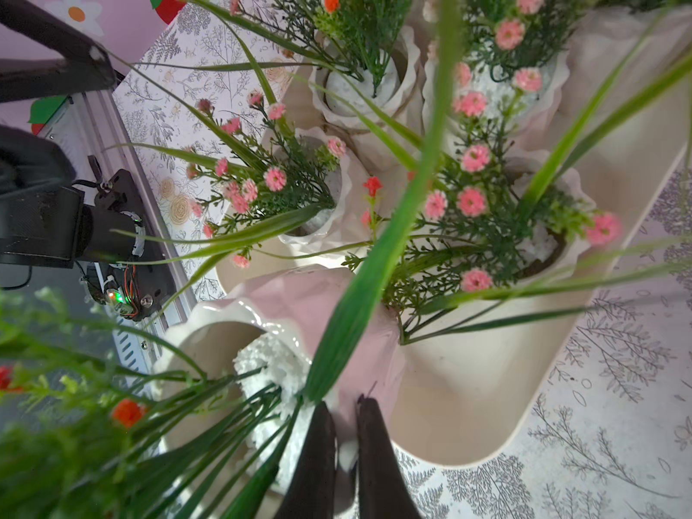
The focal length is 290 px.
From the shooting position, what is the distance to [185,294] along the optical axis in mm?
354

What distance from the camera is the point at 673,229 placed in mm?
209

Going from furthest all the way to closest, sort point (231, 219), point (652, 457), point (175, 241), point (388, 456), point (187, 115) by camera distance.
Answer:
point (187, 115)
point (175, 241)
point (652, 457)
point (231, 219)
point (388, 456)

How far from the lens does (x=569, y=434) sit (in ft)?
0.712

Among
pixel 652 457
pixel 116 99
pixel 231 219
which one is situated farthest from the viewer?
pixel 116 99

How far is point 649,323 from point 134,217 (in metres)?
0.525

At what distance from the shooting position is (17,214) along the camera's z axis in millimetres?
249

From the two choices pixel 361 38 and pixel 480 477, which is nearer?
pixel 361 38

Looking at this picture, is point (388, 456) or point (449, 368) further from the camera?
point (449, 368)

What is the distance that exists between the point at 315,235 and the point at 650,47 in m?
0.228

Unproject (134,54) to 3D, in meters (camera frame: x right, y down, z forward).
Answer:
(-0.358, -0.324, 0.484)

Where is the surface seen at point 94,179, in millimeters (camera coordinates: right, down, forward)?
(-373, -110, 425)

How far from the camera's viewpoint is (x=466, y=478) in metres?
0.237

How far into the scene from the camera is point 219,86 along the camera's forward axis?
0.375 meters

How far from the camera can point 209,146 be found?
37.0 centimetres

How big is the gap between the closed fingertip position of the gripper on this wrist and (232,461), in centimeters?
5.0

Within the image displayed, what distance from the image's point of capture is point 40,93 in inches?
4.06

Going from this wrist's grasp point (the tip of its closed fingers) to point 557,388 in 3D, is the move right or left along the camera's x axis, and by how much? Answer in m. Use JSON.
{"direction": "right", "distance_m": 0.160}

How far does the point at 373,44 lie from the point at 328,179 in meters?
0.085

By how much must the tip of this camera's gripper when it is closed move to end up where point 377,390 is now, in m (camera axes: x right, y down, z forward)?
(0.011, -0.007, 0.006)

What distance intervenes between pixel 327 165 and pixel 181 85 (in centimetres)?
36.6

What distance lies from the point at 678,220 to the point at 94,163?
2.147 ft

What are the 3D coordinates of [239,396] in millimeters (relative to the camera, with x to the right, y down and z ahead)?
(-45, 54, 124)

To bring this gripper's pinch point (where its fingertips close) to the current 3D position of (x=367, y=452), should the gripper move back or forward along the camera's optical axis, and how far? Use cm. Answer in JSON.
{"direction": "back", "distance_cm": 2.5}

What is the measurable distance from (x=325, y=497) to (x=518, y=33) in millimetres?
160

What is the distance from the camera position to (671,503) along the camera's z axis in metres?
0.195

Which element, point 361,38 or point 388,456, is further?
point 361,38
